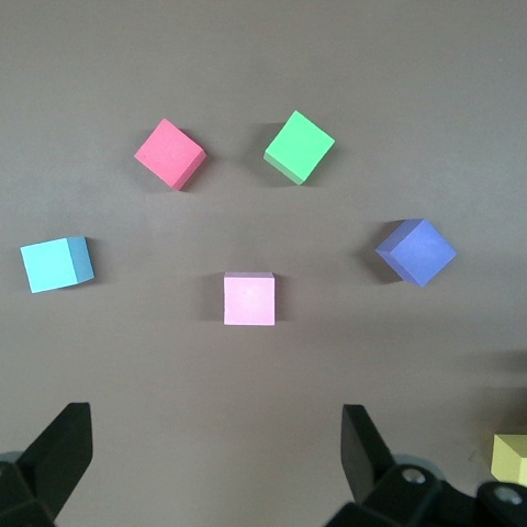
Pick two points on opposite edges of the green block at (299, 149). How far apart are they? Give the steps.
Physical size ≈ 5.6 cm
Edges: (279, 134), (317, 163)
Apparent size = sqrt((317 - 279)^2 + (163 - 134)^2) = 48 px
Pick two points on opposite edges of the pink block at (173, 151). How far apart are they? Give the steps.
Physical size ≈ 5.9 cm
Edges: (155, 174), (186, 135)
Apparent size = sqrt((186 - 155)^2 + (174 - 135)^2) = 50 px
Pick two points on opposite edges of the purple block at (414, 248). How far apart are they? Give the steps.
Physical size ≈ 7.5 cm
Edges: (395, 230), (437, 271)
Apparent size = sqrt((437 - 395)^2 + (271 - 230)^2) = 59 px
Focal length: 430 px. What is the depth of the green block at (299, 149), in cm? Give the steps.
Distance = focal length * physical size / apparent size = 430 * 5.6 / 48 = 50.2 cm
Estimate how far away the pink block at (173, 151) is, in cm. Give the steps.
Distance = focal length * physical size / apparent size = 430 * 5.9 / 50 = 50.7 cm
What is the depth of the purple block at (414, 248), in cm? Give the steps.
Distance = focal length * physical size / apparent size = 430 * 7.5 / 59 = 54.7 cm
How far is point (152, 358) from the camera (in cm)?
59.8
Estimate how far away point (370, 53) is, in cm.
55.2
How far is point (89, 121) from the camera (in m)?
0.562
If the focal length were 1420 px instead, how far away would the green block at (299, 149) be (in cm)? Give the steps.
Distance = focal length * physical size / apparent size = 1420 * 5.6 / 48 = 165.7 cm
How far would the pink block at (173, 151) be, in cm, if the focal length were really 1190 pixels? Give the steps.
Distance = focal length * physical size / apparent size = 1190 * 5.9 / 50 = 140.4 cm
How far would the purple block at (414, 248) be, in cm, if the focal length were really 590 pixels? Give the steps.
Distance = focal length * physical size / apparent size = 590 * 7.5 / 59 = 75.0 cm
